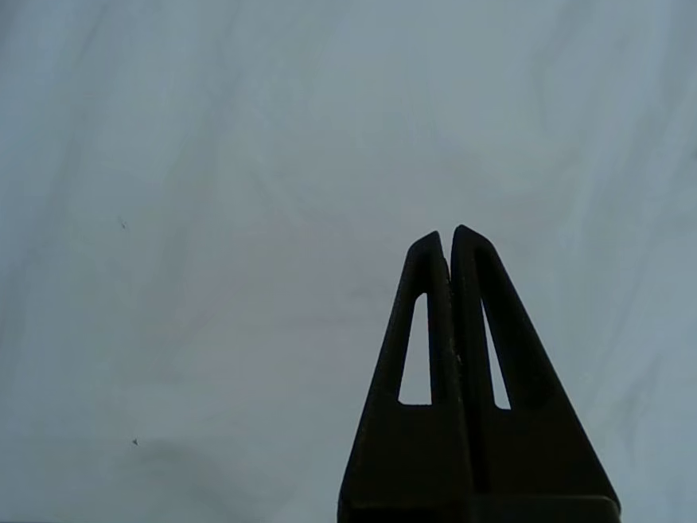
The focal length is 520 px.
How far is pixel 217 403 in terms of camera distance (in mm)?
256

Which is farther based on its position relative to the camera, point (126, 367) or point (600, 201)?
point (600, 201)

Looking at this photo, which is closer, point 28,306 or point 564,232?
point 28,306

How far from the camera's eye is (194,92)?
0.272 metres

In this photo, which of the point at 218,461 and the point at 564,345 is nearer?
the point at 218,461

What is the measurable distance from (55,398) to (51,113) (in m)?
0.135

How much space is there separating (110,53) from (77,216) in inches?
3.29

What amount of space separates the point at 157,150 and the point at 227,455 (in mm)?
152

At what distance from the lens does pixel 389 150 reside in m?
0.295

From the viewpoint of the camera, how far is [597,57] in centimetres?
28.4

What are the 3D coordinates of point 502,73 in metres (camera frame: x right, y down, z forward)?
(0.091, -0.112, 0.300)

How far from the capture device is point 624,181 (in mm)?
297

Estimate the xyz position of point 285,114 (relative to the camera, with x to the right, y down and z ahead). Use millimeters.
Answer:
(-33, -78, 280)

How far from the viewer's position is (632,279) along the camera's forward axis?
1.205ft

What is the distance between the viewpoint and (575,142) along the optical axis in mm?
279

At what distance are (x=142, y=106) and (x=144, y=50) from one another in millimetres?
30

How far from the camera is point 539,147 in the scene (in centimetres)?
28.8

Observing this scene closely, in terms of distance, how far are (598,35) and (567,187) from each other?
9.2cm

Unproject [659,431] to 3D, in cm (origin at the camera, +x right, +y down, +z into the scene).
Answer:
(20.4, 11.2, 31.9)

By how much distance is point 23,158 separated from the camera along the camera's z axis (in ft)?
0.852

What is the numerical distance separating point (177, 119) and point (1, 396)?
0.151 meters
